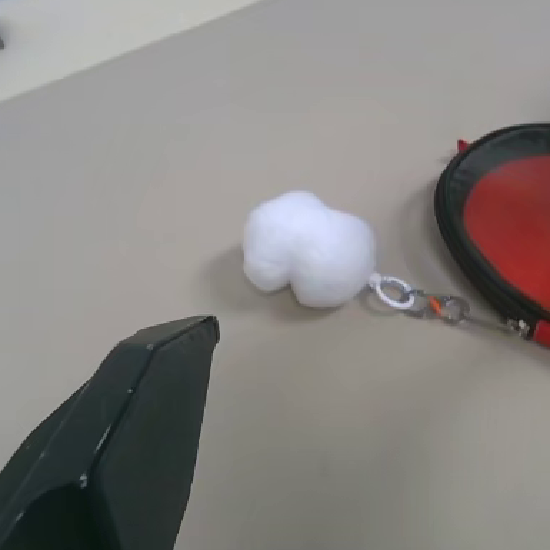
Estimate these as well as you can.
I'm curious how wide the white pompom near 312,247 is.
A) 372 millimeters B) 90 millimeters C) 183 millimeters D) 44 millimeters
D
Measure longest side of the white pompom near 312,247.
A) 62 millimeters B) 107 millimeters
A
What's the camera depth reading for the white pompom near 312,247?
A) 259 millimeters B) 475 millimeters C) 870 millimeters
A
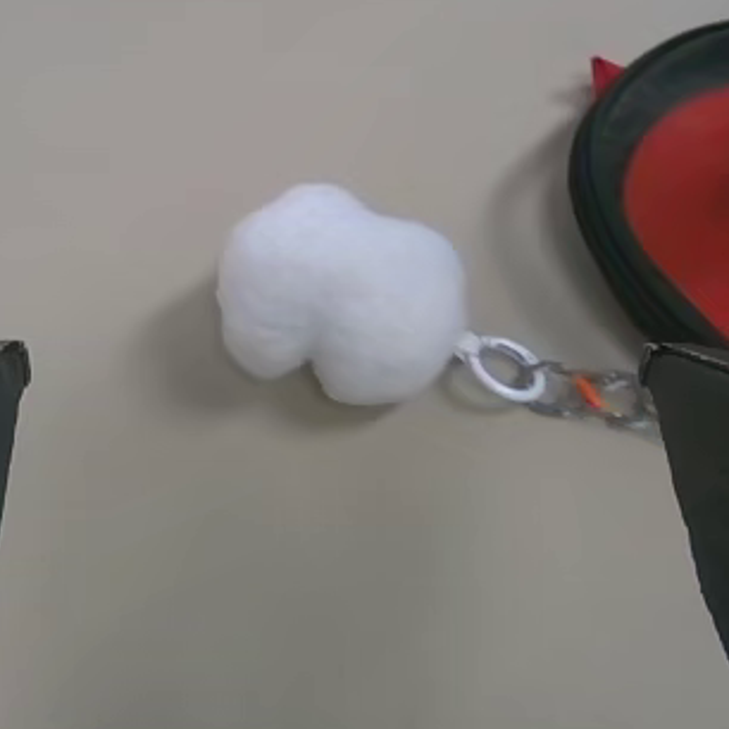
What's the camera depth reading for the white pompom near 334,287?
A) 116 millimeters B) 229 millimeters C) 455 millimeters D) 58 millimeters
B
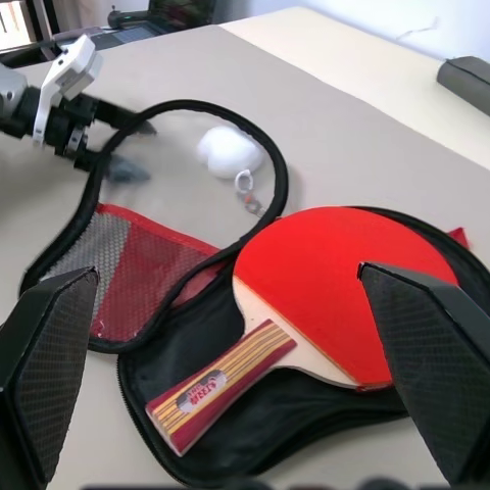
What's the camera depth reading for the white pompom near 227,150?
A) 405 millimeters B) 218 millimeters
A
